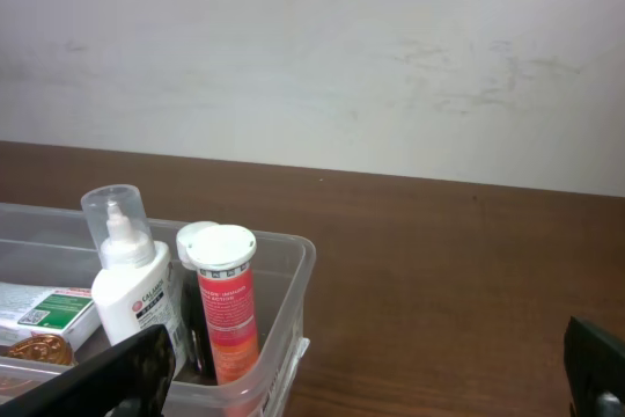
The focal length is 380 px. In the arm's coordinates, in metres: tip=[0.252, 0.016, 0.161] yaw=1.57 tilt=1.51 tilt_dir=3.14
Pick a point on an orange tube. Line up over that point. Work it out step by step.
Orange tube: pixel (225, 307)
Where the gripper would land: below the image
Gap right in the image ≈ -0.066 m
Gap up in the image ≈ 0.081 m
Image right, in the arm's axes = (cos(yaw), sin(yaw)) = (cos(1.57), sin(1.57)) = (0.001, 1.000)
Image up, in the arm's axes = (-sin(yaw), cos(yaw)) = (-1.000, 0.001)
Move = gap right × image right + gap up × image up = -0.066 × (0.001, 1.000) + 0.081 × (-1.000, 0.001) = (-0.081, -0.066) m
Goal = tip + move = (0.252, 0.016) + (-0.081, -0.066) = (0.171, -0.050) m
Length of the move = √((-0.081)² + (-0.066)²) = 0.104 m
Already lined up (within 0.02 m)? 0.104 ≥ 0.02, so no
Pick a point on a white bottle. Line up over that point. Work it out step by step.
White bottle: pixel (133, 289)
Where the gripper would land: below the image
Gap right in the image ≈ -0.131 m
Gap up in the image ≈ 0.107 m
Image right, in the arm's axes = (cos(yaw), sin(yaw)) = (cos(1.57), sin(1.57)) = (0.001, 1.000)
Image up, in the arm's axes = (-sin(yaw), cos(yaw)) = (-1.000, 0.001)
Move = gap right × image right + gap up × image up = -0.131 × (0.001, 1.000) + 0.107 × (-1.000, 0.001) = (-0.107, -0.131) m
Goal = tip + move = (0.252, 0.016) + (-0.107, -0.131) = (0.145, -0.115) m
Length of the move = √((-0.107)² + (-0.131)²) = 0.169 m
Already lined up (within 0.02 m)? 0.169 ≥ 0.02, so no
